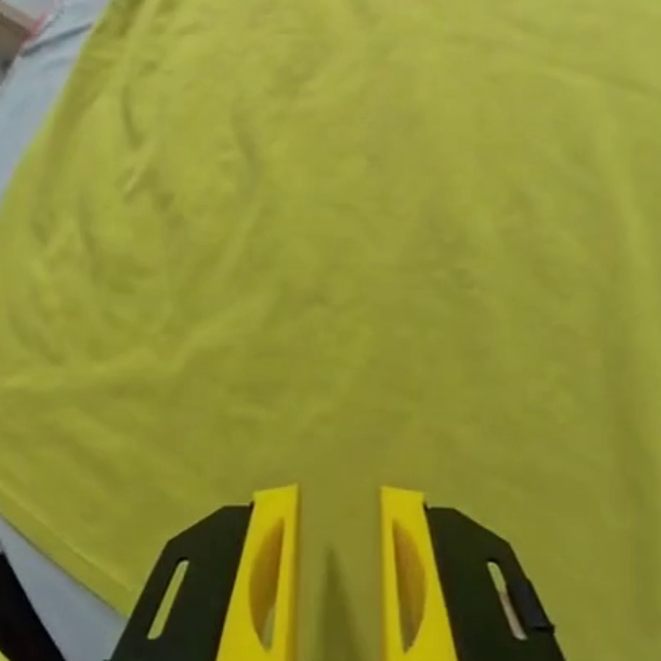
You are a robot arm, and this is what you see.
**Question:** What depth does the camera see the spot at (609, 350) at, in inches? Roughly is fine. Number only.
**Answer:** 10

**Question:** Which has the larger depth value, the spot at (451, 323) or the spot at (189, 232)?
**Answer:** spot at (189, 232)

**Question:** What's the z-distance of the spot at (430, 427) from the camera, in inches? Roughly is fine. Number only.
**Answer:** 11

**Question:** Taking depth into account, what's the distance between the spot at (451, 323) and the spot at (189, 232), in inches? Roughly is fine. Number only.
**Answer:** 9

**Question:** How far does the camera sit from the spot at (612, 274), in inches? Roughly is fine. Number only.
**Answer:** 10

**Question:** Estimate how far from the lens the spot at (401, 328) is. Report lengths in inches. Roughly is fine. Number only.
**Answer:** 12

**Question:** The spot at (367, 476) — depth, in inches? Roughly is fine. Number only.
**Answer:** 11

